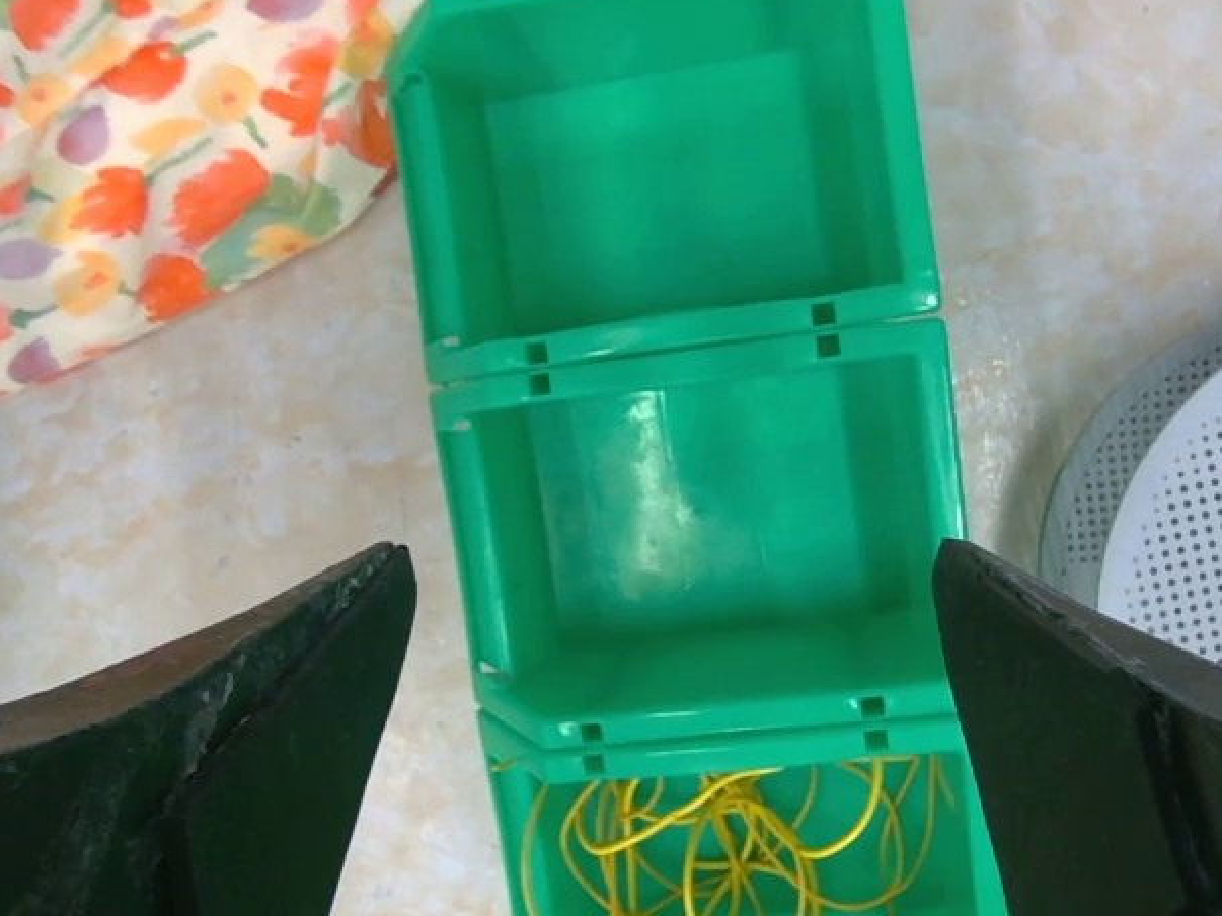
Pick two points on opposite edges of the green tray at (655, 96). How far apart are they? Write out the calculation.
Physical span ≈ 17.5 cm
Edges: (407, 185), (915, 113)
Apparent span = sqrt((915 - 407)^2 + (185 - 113)^2) = 513 px
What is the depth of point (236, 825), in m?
0.090
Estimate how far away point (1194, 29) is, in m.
0.319
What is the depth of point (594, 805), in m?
0.335
